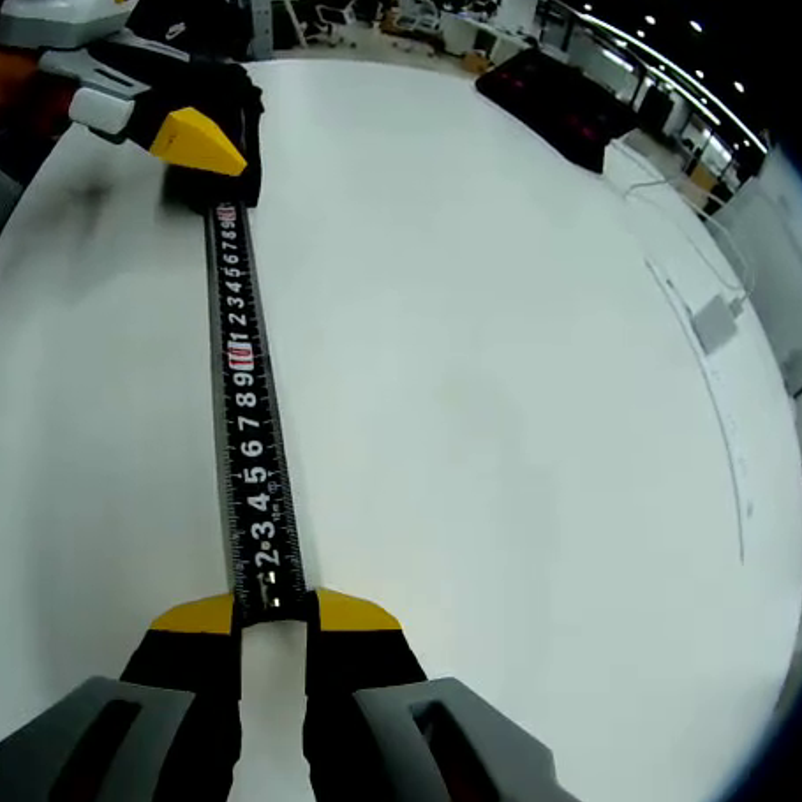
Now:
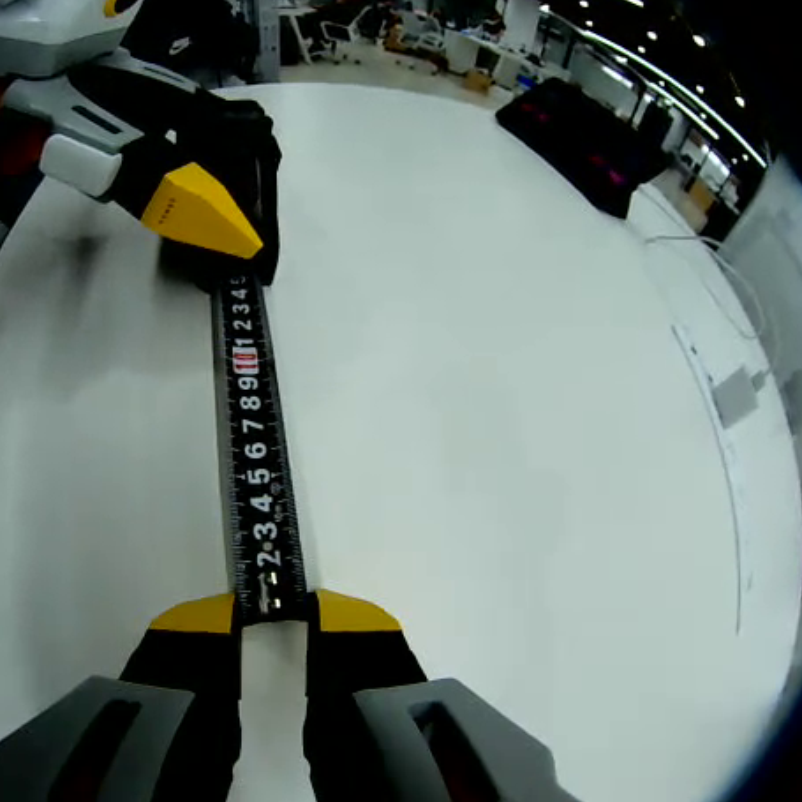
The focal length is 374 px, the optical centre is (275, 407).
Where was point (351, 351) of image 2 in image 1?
[325, 255]
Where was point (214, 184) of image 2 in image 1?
[207, 121]
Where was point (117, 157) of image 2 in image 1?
[131, 103]
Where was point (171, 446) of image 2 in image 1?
[167, 331]
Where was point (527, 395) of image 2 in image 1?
[491, 295]
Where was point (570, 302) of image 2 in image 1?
[536, 230]
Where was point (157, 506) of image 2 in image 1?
[151, 379]
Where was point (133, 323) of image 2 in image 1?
[137, 244]
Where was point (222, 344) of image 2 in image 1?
[213, 245]
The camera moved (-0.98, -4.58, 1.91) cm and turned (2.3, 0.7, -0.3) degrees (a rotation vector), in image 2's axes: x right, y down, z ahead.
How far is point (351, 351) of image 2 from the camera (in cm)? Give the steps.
In image 1: (325, 255)
Lens distortion: too large to triangulate
Depth by eye ≈ 16.4 cm
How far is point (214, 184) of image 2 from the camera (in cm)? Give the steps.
In image 1: (207, 121)
Lens distortion: too large to triangulate
Depth by eye ≈ 13.7 cm
